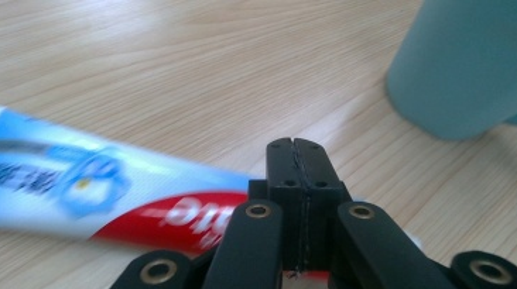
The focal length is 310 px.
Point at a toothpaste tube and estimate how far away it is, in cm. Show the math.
Pixel: (65, 182)
Edges: (100, 238), (112, 141)
Size in pixels = sqrt((112 - 100)^2 + (238 - 141)^2) = 98 px
Real size: about 4.3 cm
Depth = focal length * real size / size in pixels = 310 * 4.3 / 98 = 13.6 cm
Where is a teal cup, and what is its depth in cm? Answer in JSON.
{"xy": [480, 64], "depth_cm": 13.9}
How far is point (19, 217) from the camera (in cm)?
12.1
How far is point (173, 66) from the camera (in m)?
0.185
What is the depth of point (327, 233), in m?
0.088
